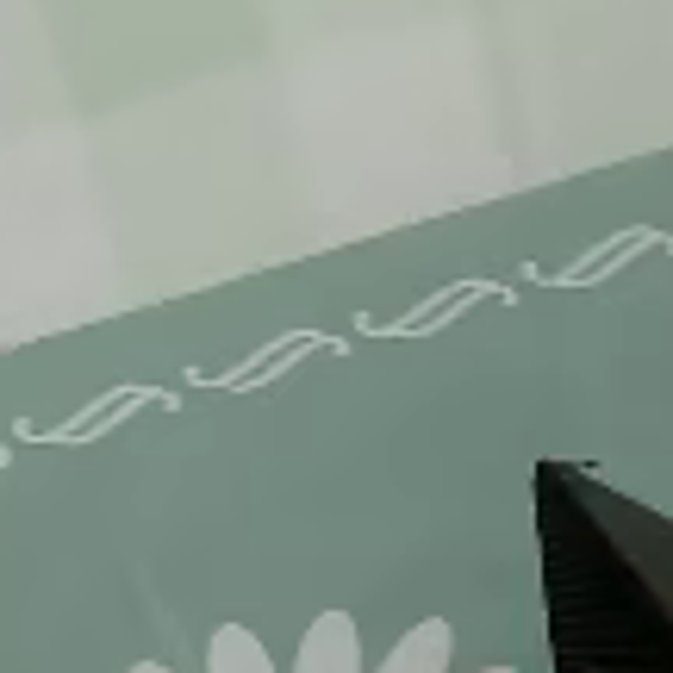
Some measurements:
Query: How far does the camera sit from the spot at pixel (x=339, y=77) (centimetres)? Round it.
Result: About 28cm from the camera.
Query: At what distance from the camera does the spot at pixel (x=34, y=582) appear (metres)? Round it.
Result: Approximately 0.30m.
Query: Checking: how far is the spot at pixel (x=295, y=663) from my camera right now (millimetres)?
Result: 313mm, roughly.
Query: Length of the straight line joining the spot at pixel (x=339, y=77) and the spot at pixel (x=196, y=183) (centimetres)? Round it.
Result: Close to 3cm.
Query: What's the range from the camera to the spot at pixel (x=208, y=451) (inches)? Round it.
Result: Roughly 12in from the viewpoint.
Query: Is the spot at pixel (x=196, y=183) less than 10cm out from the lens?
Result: No
